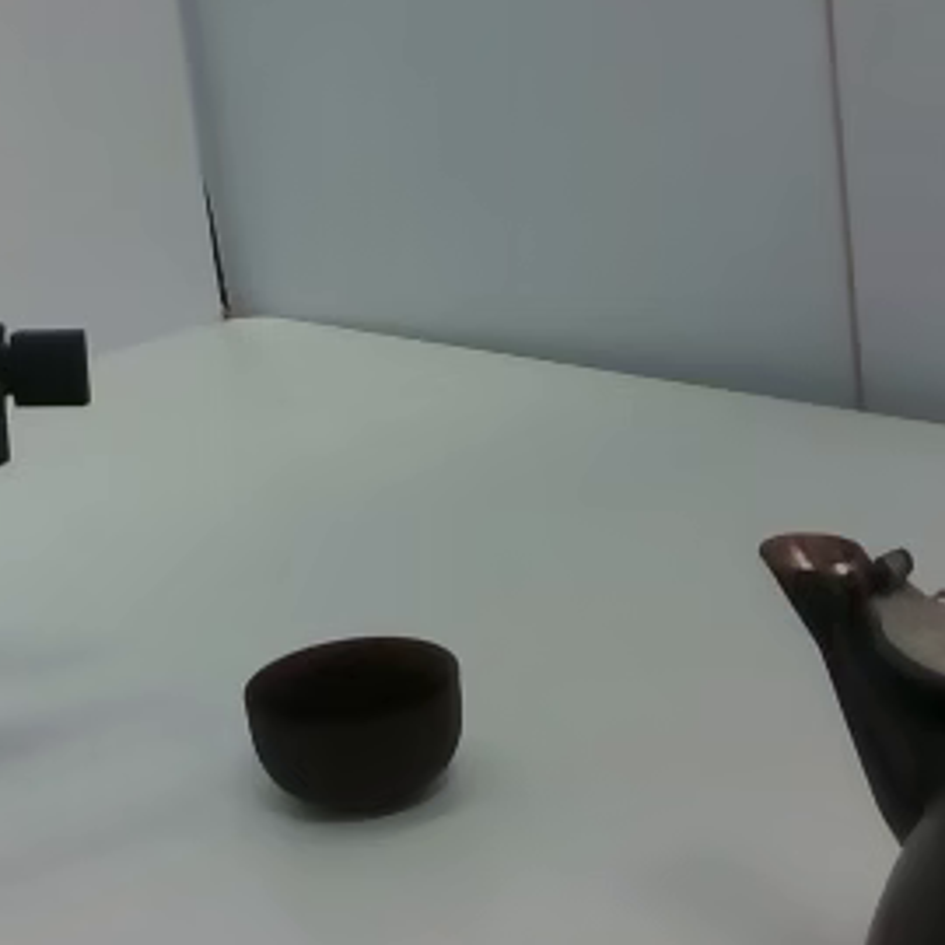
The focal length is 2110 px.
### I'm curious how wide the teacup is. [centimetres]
4.9 centimeters.

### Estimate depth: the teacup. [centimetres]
48.3 centimeters.

